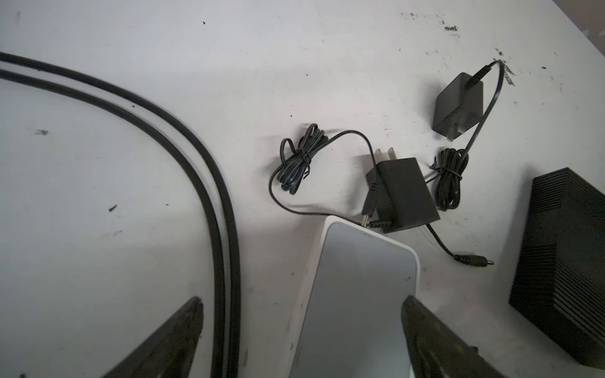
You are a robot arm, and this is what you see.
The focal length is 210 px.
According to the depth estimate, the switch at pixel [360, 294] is five inches from the camera.
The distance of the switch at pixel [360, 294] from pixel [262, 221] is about three inches.
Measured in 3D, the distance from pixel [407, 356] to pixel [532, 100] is fourteen inches.
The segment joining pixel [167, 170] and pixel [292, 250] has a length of four inches.
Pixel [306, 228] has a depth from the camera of six inches.
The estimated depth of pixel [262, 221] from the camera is six inches.
